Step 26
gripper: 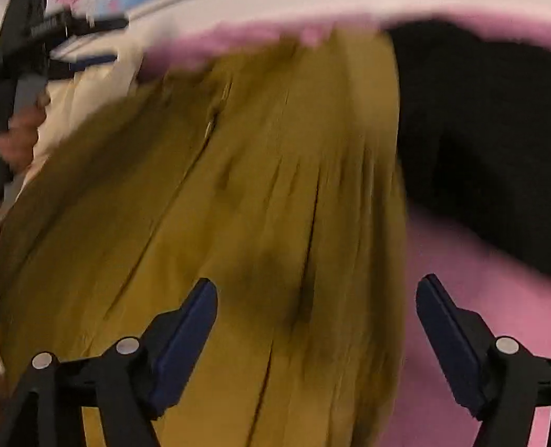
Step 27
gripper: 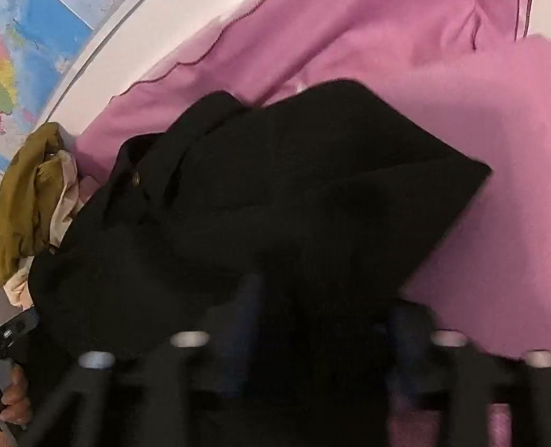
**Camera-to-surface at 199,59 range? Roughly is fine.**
30 centimeters

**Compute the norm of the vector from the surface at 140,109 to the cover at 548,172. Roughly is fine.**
43 centimeters

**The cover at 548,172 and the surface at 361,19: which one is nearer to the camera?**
The cover at 548,172

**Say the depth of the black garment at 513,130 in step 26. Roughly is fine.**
18 centimeters

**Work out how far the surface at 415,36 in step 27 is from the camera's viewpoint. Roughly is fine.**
23 centimeters

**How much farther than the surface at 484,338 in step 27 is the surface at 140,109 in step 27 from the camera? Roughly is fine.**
28 centimeters

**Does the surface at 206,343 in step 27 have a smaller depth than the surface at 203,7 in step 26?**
Yes

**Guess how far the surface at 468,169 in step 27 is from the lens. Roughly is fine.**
12 centimeters

